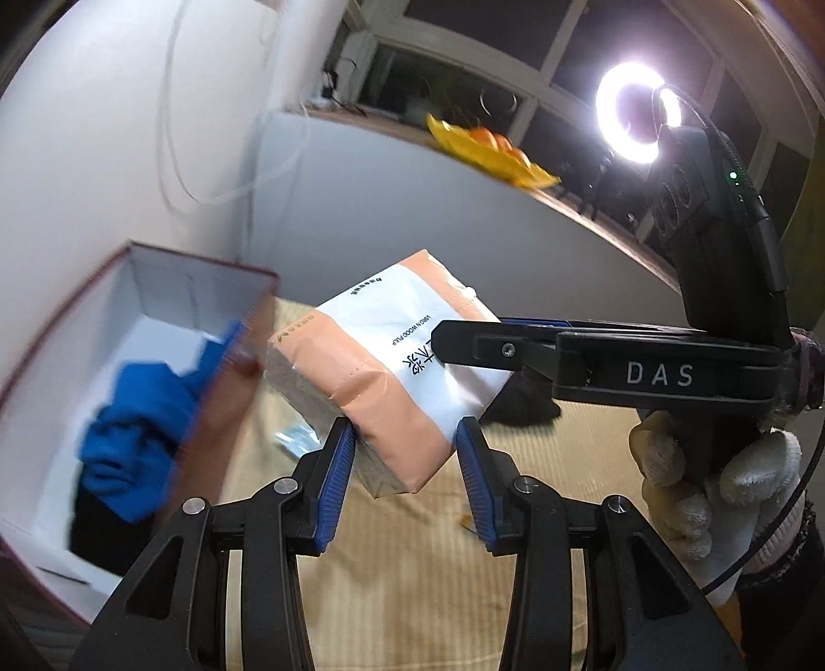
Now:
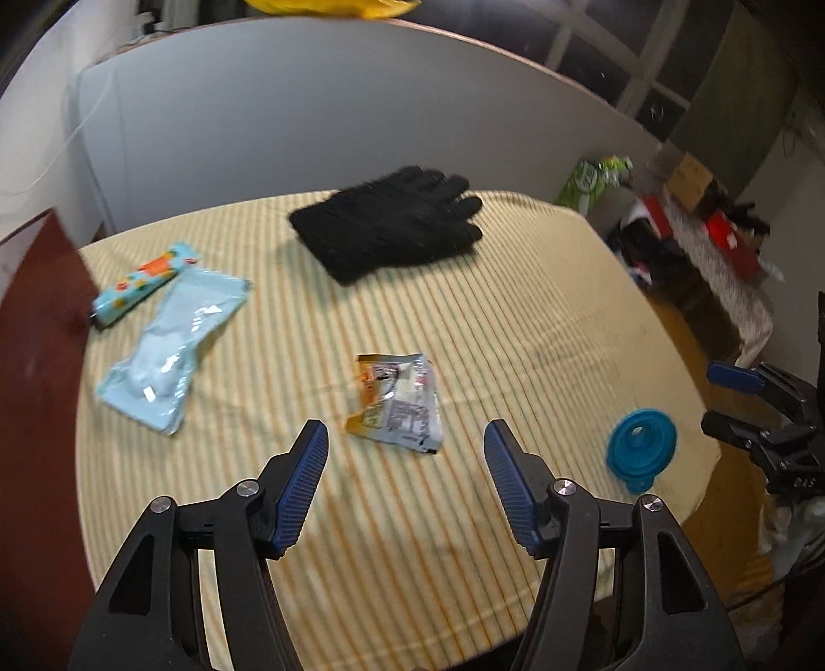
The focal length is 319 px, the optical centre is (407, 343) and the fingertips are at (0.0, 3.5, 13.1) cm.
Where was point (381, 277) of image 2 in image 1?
[493, 429]
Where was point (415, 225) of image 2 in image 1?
[521, 397]
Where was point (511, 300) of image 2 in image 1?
[568, 463]
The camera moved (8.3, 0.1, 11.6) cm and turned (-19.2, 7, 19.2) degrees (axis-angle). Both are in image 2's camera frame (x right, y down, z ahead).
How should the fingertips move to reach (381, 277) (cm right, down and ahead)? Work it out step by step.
Match in image 1: (493, 429)
Lens distortion: too large to triangulate
Depth ≈ 24.5 cm
Right of the camera = (x - centre x) × depth / focal length = (381 - 407) × 24.5 / 319 = -2.0 cm
Down from the camera = (y - centre y) × depth / focal length = (277 - 343) × 24.5 / 319 = -5.1 cm
Offset = (right, down, depth) - fingertips = (-2.0, -5.1, 24.5) - (0.0, 3.5, 13.1) = (-2.0, -8.6, 11.4) cm
Is that point where the fingertips would close? no
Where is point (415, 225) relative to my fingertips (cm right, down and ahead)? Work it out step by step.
Match in image 1: (521, 397)
Lens distortion: too large to triangulate
Depth ≈ 26.3 cm
Right of the camera ≈ 0.7 cm
Down from the camera ≈ -10.2 cm
Offset = (right, down, depth) - fingertips = (0.7, -10.2, 26.3) - (0.0, 3.5, 13.1) = (0.7, -13.7, 13.2) cm
Is that point where the fingertips would close? no
